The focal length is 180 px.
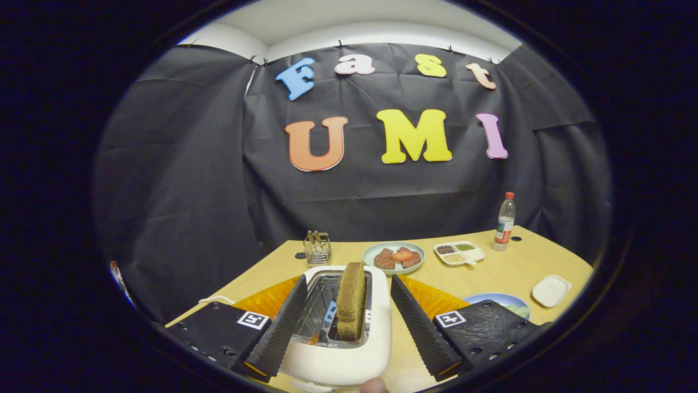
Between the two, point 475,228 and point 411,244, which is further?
point 475,228

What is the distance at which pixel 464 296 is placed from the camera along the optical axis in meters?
0.284

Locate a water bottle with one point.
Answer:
[505,221]

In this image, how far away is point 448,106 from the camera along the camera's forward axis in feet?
2.337

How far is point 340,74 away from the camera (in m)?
0.741

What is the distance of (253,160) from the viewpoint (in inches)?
29.67

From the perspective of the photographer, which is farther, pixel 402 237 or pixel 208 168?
pixel 402 237

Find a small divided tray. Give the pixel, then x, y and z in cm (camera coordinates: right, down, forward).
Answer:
(459, 252), at (35.0, 20.2, 48.2)

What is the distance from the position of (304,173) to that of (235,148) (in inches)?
15.60

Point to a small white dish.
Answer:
[551,290]

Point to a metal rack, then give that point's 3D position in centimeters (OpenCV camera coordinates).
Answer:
[317,247], at (-11.7, 17.3, 52.7)

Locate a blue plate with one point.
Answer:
(499, 300)

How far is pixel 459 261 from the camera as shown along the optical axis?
43.1 cm

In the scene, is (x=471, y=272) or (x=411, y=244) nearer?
(x=471, y=272)

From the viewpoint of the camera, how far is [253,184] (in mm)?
788

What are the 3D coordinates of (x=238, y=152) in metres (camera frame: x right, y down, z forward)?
(-0.575, -0.266, 0.700)

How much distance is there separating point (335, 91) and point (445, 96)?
60.5 centimetres

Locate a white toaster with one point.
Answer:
(349,355)

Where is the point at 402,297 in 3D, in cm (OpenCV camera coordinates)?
(3.5, 8.1, 10.4)

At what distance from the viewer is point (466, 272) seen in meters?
0.380

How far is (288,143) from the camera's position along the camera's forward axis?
0.821m

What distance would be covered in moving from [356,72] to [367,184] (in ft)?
2.439

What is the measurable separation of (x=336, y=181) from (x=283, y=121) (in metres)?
0.478
